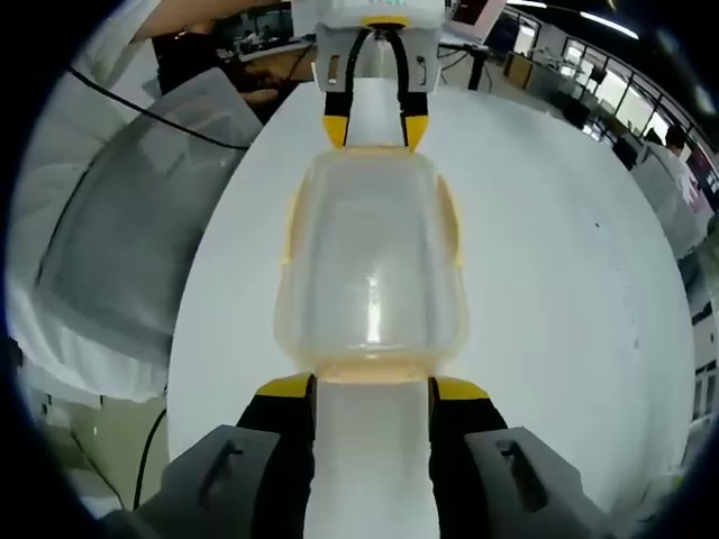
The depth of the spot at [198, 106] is 22.4 cm.
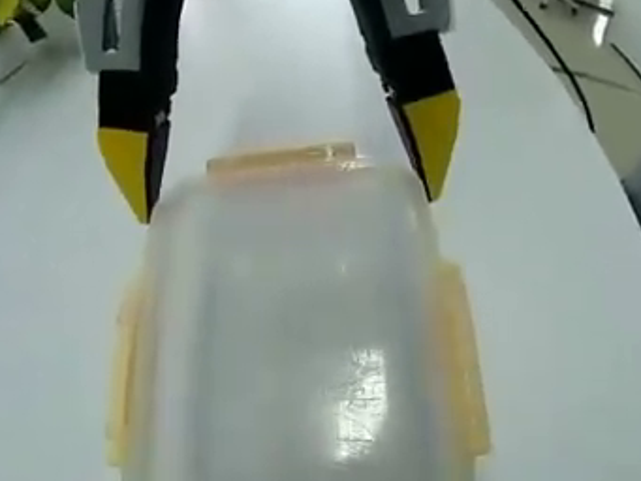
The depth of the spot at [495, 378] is 17.3 cm.
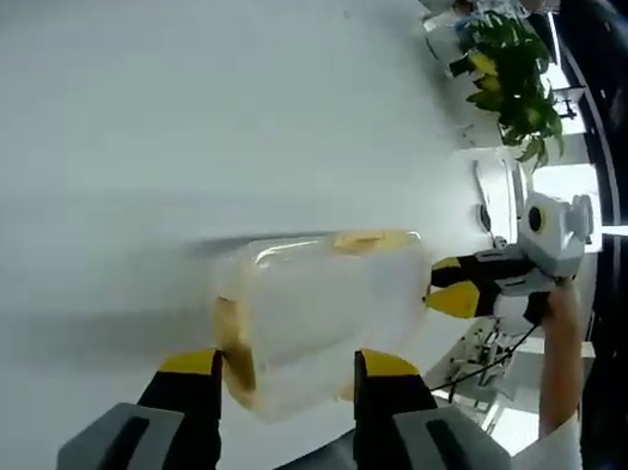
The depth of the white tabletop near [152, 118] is 14.2 cm.
